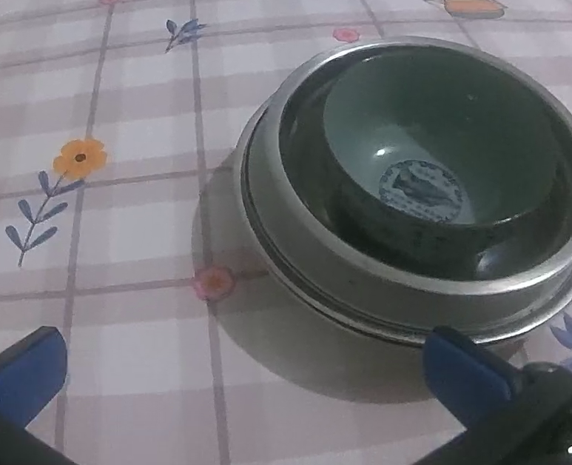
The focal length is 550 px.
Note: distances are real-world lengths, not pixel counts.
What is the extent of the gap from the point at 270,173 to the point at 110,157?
5.32 inches

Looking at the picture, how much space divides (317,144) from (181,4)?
0.906 feet

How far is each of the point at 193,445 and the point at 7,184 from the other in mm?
204

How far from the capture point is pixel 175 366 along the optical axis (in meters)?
0.248

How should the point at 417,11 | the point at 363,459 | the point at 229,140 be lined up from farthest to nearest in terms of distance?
the point at 417,11 > the point at 229,140 > the point at 363,459

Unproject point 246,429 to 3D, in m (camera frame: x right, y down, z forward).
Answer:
(-0.016, 0.086, 0.230)

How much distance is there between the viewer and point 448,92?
0.936 ft

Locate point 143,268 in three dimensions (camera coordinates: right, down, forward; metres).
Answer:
(-0.074, 0.019, 0.280)

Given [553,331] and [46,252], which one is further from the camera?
[46,252]

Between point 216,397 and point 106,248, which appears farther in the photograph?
point 106,248

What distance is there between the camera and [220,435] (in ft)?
0.749

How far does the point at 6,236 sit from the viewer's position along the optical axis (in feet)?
0.954

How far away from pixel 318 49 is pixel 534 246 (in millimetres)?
242

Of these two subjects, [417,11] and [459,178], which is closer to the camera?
[459,178]

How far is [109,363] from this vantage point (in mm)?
247

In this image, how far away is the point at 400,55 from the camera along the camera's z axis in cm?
27.8

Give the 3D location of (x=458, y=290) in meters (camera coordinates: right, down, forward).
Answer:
(0.068, 0.023, 0.209)

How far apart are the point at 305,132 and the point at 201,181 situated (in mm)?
85

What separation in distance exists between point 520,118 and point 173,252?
19.4 cm

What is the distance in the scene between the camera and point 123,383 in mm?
242

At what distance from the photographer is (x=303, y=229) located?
0.753 ft

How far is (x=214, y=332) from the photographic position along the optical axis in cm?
25.9

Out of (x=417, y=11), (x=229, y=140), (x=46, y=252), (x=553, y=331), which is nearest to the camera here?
(x=553, y=331)
